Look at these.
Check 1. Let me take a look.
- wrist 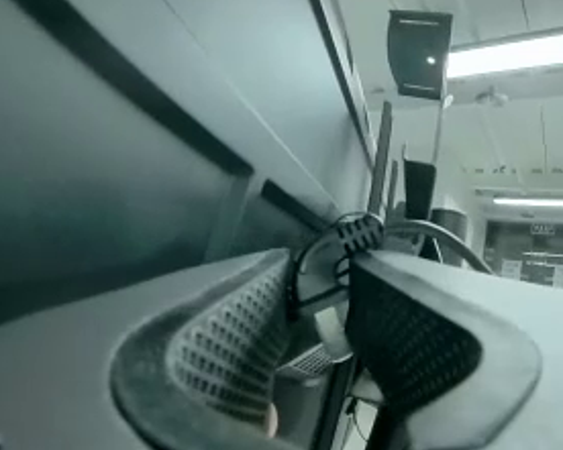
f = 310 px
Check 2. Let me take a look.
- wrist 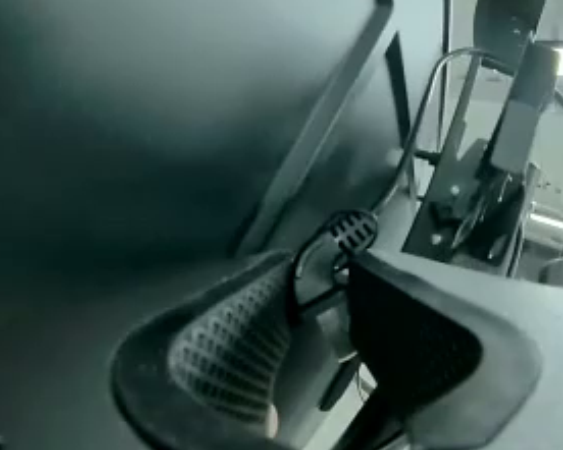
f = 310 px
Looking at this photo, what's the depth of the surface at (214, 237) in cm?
About 11.6 cm
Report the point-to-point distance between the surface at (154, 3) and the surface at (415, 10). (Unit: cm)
About 19.4 cm
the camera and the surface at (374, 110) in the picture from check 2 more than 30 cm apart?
No
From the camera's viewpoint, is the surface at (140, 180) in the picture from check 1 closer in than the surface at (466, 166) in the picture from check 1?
Yes
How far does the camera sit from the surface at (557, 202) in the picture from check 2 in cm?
About 290.6 cm
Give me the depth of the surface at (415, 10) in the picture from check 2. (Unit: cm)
About 16.6 cm
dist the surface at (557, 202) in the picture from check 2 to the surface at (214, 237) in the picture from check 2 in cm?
About 426.1 cm
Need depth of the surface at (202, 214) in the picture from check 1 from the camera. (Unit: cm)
About 14.3 cm
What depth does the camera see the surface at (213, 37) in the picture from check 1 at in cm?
About 11.1 cm
